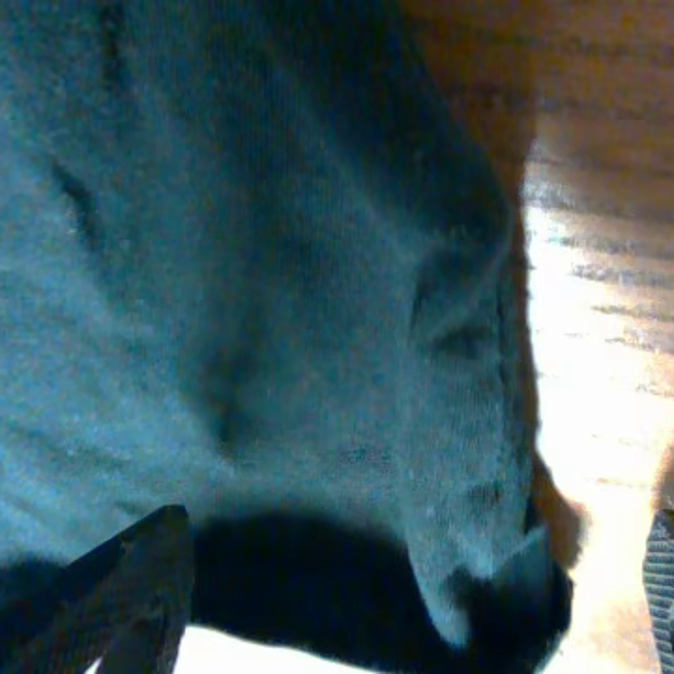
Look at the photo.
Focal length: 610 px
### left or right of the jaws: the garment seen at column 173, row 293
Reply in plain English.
To reach the garment, the hand has to go left.

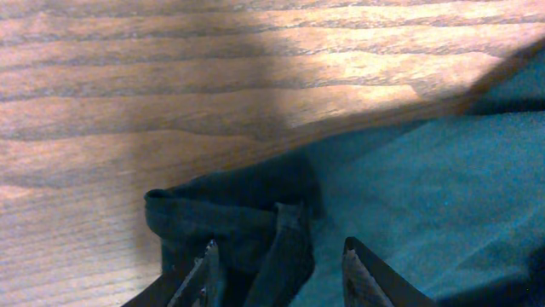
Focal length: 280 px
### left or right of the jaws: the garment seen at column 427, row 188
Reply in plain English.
To reach the garment, the hand has to go right.

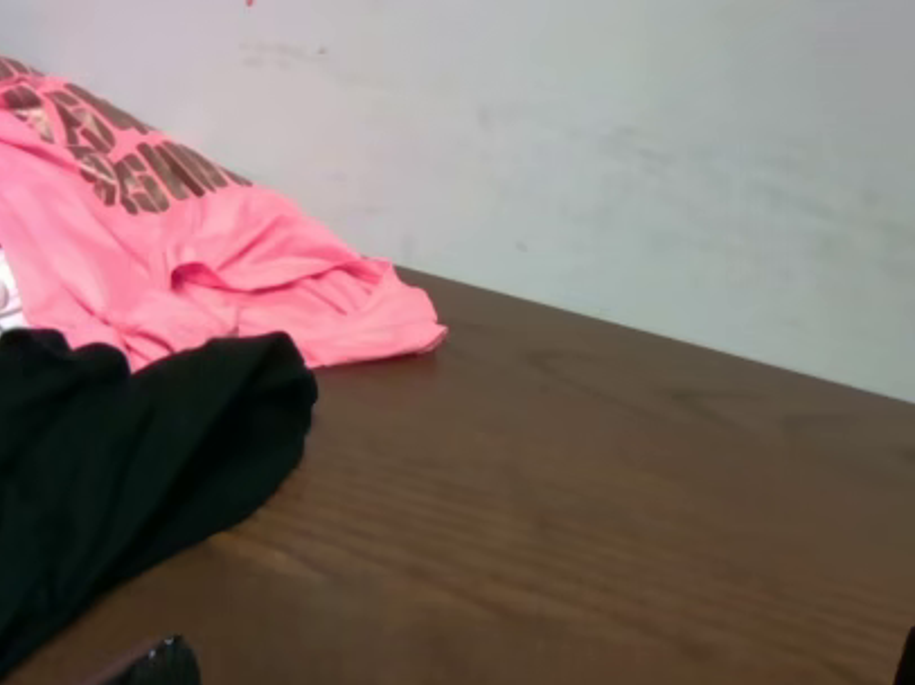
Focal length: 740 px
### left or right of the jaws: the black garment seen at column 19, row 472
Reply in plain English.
To reach the black garment, the hand has to go left.

